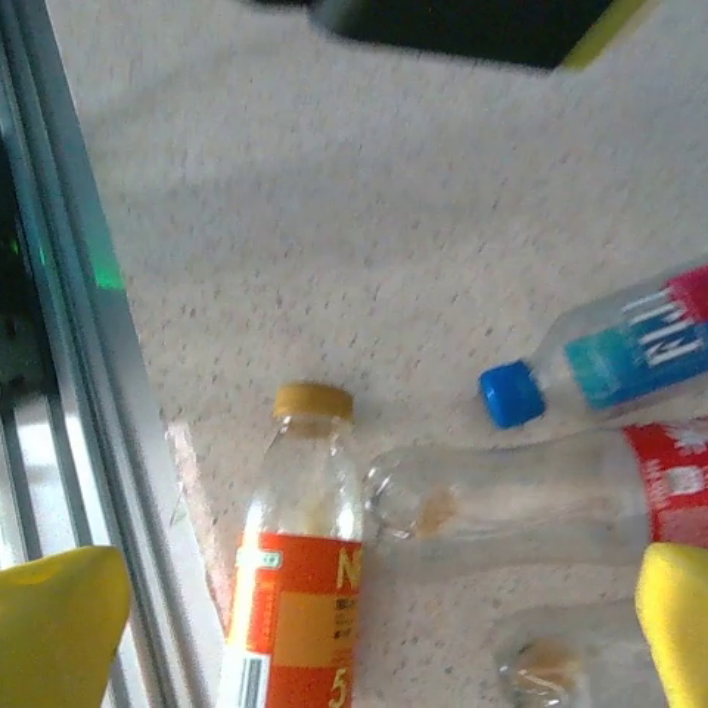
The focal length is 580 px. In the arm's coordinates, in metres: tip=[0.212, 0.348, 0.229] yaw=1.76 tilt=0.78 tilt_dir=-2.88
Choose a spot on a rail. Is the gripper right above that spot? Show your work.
Rail: pixel (81, 369)
Going straight down, the gripper lands at: (410, 556)
Error right in the image ~ -0.195 m
Error up in the image ~ 0.107 m
Image right, in the arm's axes = (cos(yaw), sin(yaw)) = (cos(1.76), sin(1.76)) = (-0.188, 0.982)
Image up, in the arm's axes = (-sin(yaw), cos(yaw)) = (-0.982, -0.188)
Move = error right * image right + error up * image up = -0.195 * (-0.188, 0.982) + 0.107 * (-0.982, -0.188) = (-0.068, -0.212) m
New position = tip + move = (0.212, 0.348) + (-0.068, -0.212) = (0.144, 0.136) m
Length of the move = sqrt((-0.068)**2 + (-0.212)**2) = 0.223 m
Lined up (within 0.02 m)? 0.223 >= 0.02, so no
